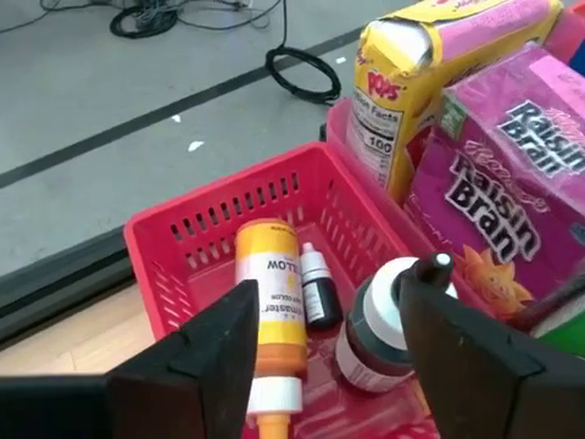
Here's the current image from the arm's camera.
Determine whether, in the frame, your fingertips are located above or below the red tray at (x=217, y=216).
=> below
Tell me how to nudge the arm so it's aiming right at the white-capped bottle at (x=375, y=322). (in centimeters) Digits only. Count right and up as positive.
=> 1.6, -1.5
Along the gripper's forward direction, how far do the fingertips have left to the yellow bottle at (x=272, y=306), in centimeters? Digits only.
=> 6.3
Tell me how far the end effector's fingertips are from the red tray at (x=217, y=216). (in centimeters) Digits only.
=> 11.2
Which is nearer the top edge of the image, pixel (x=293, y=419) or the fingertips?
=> the fingertips
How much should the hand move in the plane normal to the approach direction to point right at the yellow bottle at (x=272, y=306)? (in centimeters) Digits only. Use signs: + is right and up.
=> -1.9, -4.4
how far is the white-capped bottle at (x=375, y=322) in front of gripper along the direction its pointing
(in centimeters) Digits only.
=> 0.7
